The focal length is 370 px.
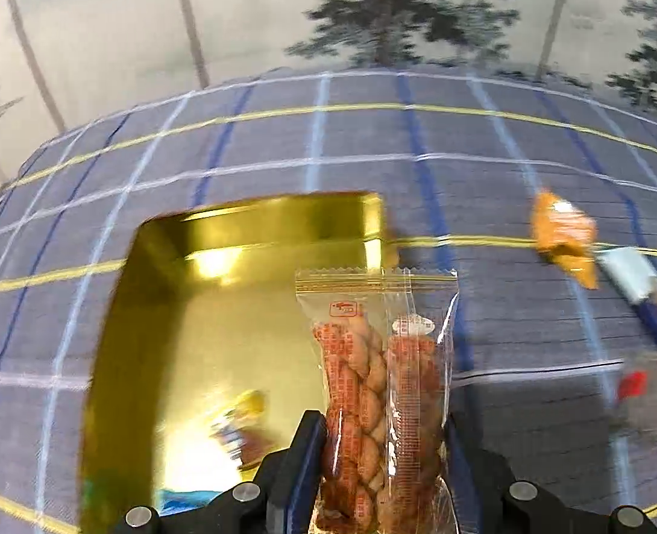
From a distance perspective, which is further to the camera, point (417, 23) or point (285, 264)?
point (417, 23)

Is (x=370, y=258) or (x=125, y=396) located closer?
(x=125, y=396)

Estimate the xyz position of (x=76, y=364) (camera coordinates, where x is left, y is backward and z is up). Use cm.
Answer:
(20.3, -23.8, -6.6)

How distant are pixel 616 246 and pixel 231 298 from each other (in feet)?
1.061

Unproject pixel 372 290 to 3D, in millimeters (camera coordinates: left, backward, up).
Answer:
(-14, -119, -8)

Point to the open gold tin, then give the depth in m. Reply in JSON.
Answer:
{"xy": [158, 291], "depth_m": 0.261}

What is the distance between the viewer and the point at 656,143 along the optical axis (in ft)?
1.249

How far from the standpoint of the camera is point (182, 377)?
0.731ft

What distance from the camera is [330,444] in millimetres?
99

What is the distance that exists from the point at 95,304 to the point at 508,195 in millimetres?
369

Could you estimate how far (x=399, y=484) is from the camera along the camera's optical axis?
3.55 inches

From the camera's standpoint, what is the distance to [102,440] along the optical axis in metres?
0.167

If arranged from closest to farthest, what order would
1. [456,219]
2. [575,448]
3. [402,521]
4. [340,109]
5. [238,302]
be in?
1. [402,521]
2. [575,448]
3. [238,302]
4. [456,219]
5. [340,109]

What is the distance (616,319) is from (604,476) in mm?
122

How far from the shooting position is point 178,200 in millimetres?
336

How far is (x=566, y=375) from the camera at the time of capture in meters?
0.195

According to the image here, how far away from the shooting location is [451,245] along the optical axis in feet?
0.877

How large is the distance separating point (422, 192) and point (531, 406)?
194 mm
